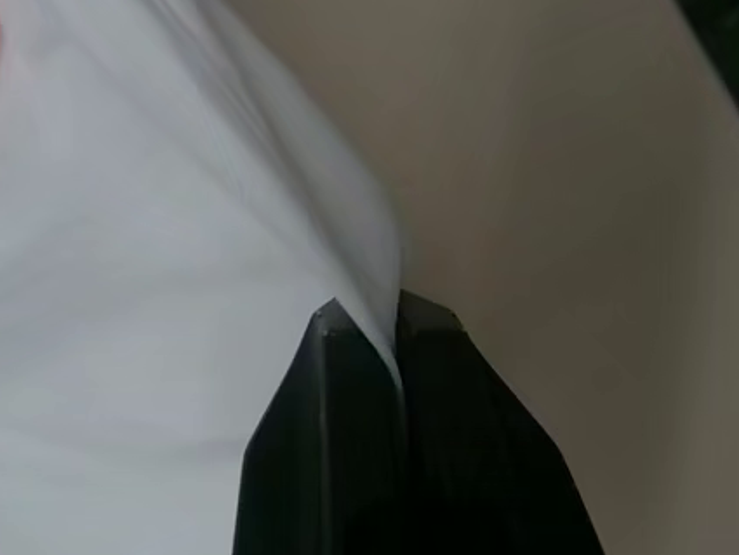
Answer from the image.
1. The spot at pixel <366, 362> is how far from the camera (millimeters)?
It's about 71 millimeters away.
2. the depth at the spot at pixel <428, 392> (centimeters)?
About 7.0 centimeters.
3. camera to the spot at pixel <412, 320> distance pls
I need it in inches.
Roughly 3.1 inches.
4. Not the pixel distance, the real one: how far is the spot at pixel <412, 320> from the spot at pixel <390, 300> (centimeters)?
Close to 0.5 centimeters.
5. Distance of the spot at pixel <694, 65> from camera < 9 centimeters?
No.
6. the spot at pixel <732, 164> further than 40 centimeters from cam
No.
